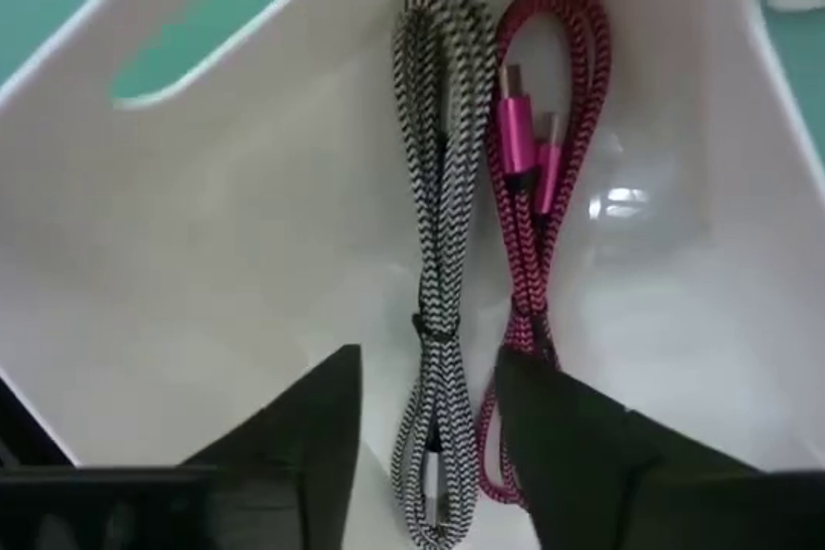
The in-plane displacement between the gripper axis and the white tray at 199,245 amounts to 7 cm left and 1 cm up.
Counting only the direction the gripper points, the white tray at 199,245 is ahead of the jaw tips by 5 cm.
